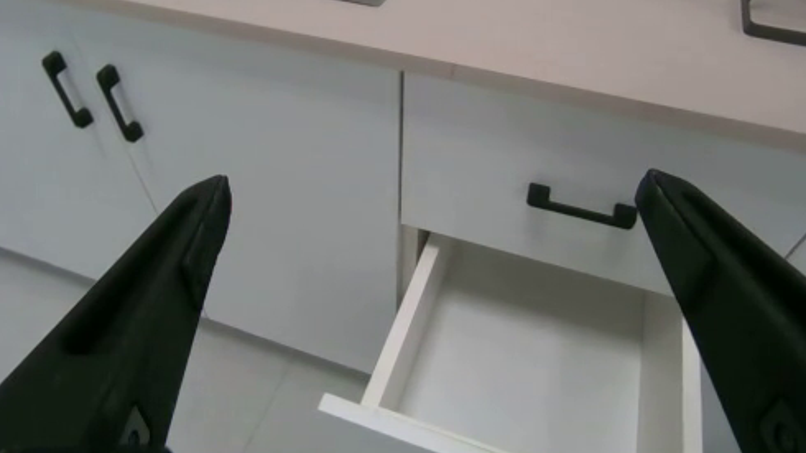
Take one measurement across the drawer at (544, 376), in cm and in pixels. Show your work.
True size ≈ 32.7 cm
Edges: (389, 334), (700, 419)
Size in pixels = √((700 − 389)² + (419 − 334)²) = 322 px
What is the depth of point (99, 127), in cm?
69.0
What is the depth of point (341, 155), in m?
0.582
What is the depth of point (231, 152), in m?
0.639
